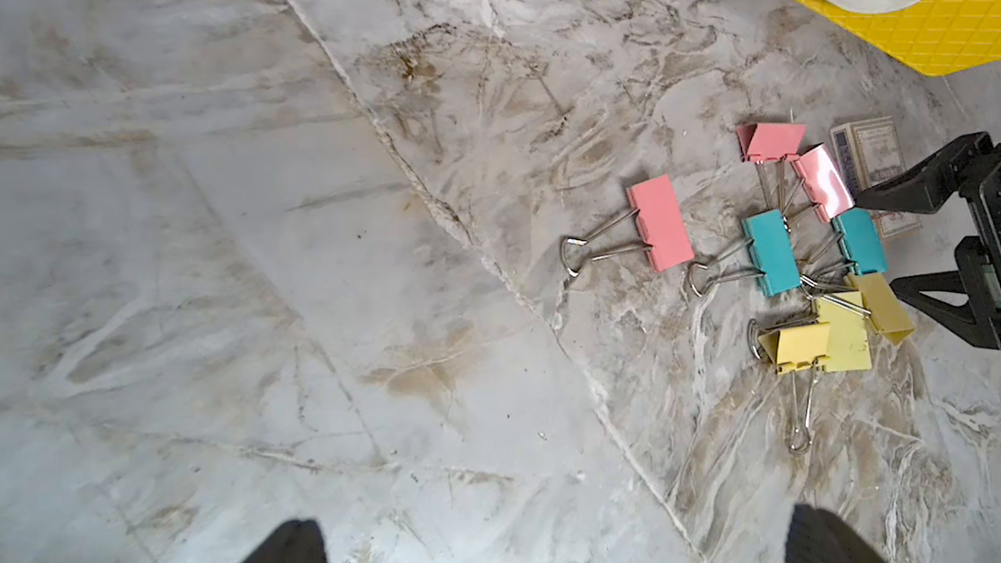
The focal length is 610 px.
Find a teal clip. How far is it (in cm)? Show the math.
Position in the image: (770, 241)
Endpoints: (761, 213), (783, 292)
Size in the image = √((783 − 761)² + (292 − 213)²) = 82 px
Actual size ≈ 5.2 cm
Depth = focal length × actual size ÷ size in the image = 610 × 5.2 ÷ 82 = 38.7 cm
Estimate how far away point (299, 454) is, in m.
0.261
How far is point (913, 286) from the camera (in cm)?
45.0
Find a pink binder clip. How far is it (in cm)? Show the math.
Position in the image: (656, 211)
Endpoints: (559, 255), (682, 216)
Size in the image = √((682 − 559)² + (255 − 216)²) = 129 px
Actual size ≈ 7.8 cm
Depth = focal length × actual size ÷ size in the image = 610 × 7.8 ÷ 129 = 36.9 cm
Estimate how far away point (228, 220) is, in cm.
26.2
